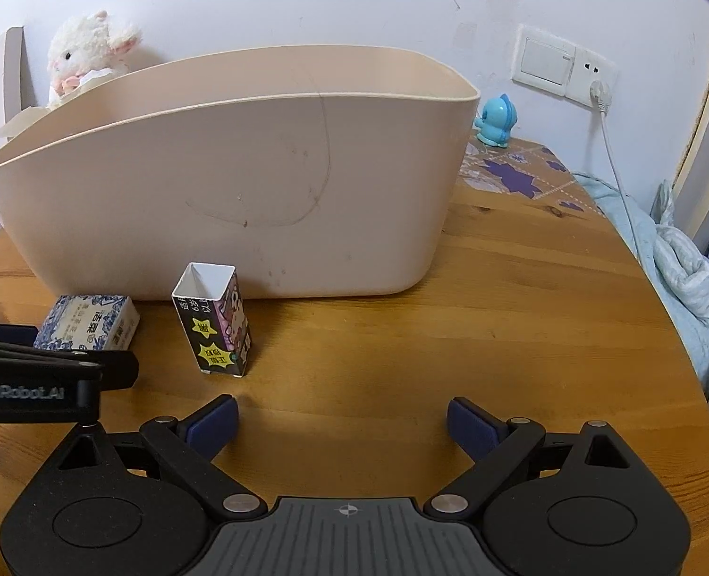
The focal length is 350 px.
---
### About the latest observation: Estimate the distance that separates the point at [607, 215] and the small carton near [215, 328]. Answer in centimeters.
Looks like 52.7 cm.

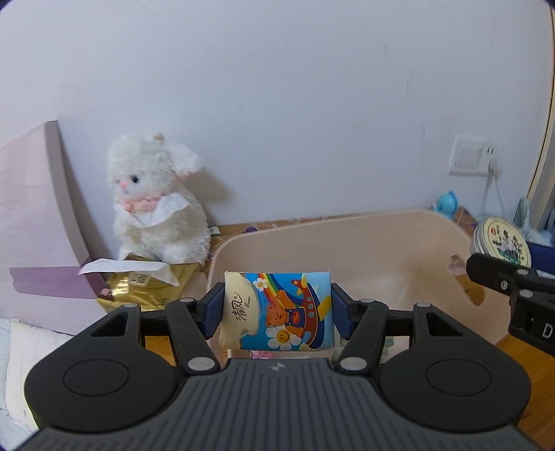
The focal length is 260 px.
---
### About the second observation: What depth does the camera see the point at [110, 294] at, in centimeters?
Maybe 28.1 cm.

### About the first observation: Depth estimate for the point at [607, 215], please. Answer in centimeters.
About 41.5 cm.

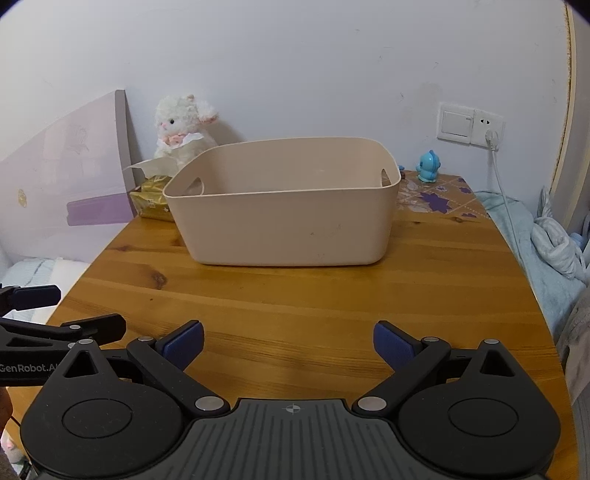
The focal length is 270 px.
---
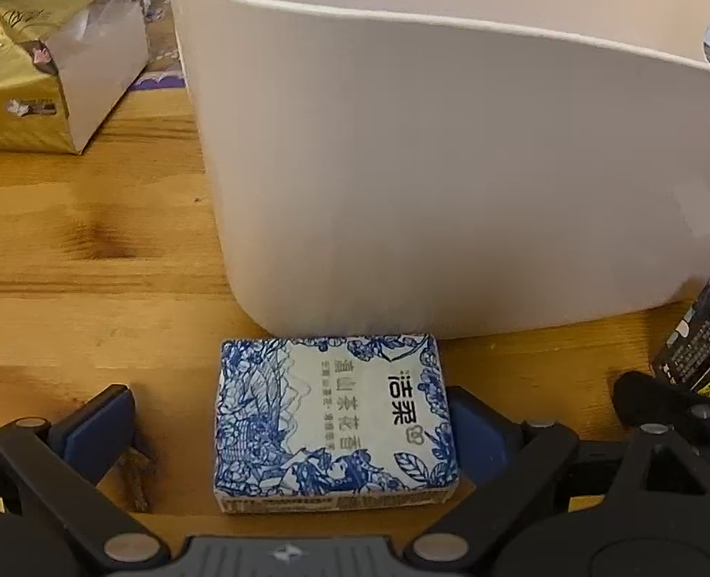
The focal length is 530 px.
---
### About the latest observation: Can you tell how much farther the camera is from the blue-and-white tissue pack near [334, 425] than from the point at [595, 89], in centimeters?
4.6 cm farther.

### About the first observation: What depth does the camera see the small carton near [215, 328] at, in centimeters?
Estimated at 13.9 cm.

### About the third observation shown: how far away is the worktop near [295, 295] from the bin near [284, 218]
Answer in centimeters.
9.3 cm

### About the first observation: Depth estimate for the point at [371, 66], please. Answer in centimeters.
The depth is 25.6 cm.

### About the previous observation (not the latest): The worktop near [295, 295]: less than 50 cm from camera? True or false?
true

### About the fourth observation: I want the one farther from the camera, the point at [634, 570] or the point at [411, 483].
The point at [411, 483], by depth.

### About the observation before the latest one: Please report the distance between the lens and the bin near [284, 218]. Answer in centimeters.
Depth: 29.3 cm.

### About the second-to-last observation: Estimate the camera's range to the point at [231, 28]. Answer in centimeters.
It's roughly 43.1 cm from the lens.

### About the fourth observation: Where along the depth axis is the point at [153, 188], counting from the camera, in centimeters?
Roughly 21.1 cm from the viewpoint.

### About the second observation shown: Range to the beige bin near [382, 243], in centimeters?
32.1 cm.

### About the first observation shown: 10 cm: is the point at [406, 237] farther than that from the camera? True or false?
true

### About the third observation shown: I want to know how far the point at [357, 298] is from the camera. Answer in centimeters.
About 31.1 cm.

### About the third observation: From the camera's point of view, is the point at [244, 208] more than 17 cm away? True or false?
true

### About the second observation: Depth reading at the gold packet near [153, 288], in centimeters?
Maybe 28.3 cm.

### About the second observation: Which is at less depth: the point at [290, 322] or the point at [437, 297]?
The point at [290, 322], I think.

